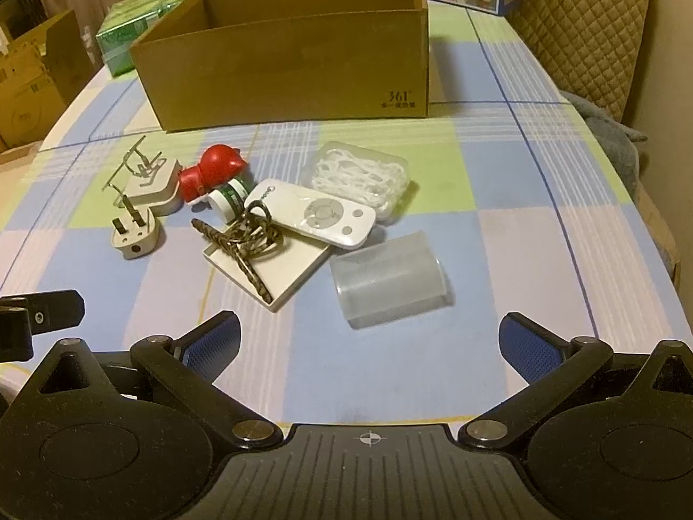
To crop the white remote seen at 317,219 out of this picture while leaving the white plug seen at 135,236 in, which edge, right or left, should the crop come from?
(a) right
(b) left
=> (a)
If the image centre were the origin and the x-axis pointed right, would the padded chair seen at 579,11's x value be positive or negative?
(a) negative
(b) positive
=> (b)
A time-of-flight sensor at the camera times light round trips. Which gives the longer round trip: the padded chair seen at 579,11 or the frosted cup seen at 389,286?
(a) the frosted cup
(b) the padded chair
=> (b)
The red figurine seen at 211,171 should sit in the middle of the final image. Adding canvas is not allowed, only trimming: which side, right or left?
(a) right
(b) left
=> (a)
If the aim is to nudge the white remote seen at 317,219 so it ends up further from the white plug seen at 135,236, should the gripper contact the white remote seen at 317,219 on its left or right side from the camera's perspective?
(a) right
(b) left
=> (b)
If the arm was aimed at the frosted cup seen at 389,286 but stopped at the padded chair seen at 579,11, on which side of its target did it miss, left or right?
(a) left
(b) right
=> (b)
